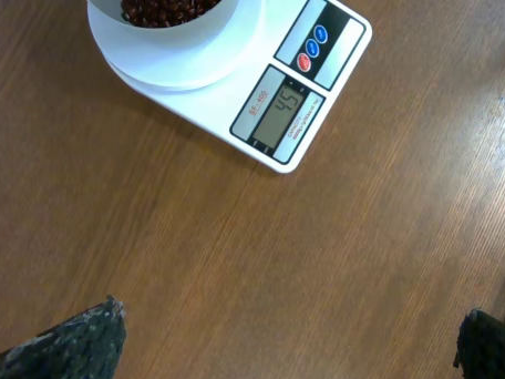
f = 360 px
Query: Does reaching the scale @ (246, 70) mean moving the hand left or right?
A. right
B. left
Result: B
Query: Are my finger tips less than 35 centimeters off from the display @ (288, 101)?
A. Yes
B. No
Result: A
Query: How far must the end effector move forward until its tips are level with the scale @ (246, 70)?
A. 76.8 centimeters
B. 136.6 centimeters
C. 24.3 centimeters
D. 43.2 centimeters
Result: C
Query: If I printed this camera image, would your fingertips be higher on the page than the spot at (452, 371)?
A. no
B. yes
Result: B
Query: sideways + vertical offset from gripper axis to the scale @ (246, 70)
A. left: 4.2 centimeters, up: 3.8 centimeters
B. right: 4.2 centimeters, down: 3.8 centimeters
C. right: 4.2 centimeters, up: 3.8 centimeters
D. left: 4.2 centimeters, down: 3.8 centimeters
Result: A
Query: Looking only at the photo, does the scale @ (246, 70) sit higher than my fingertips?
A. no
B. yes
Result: B
